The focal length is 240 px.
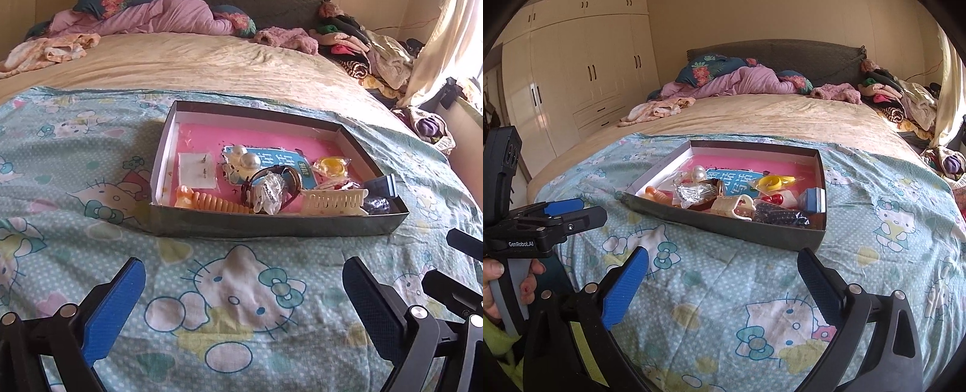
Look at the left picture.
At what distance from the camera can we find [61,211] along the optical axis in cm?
18.7

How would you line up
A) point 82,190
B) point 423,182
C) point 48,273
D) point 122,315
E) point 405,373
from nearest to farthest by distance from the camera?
point 405,373 < point 122,315 < point 48,273 < point 82,190 < point 423,182

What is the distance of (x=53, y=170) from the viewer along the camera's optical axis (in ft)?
0.80

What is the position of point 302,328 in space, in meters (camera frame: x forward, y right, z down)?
(0.180, 0.051, 0.111)

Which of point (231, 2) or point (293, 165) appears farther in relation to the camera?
point (231, 2)

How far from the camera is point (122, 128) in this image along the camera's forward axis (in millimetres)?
320

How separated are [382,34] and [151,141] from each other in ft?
8.48

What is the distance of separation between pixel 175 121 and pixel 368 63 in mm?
1678

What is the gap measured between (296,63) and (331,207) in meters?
0.97

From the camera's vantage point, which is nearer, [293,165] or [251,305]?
[251,305]

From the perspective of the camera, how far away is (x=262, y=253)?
0.22 metres

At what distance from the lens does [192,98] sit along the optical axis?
1.451ft

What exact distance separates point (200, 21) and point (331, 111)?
1.13 metres

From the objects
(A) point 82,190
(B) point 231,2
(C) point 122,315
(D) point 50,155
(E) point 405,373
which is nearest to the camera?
(E) point 405,373

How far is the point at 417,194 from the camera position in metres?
0.36

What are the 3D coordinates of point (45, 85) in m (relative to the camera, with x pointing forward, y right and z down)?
(0.436, -0.514, -0.289)

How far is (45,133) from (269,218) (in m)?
0.36

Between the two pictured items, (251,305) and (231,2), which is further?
(231,2)

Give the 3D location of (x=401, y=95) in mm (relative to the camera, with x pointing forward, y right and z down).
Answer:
(1448, 1222, -766)

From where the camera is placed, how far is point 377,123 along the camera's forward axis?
618mm

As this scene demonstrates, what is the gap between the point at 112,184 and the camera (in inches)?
9.80

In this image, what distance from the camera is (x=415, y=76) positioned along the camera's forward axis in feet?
4.26

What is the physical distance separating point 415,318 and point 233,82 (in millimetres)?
621
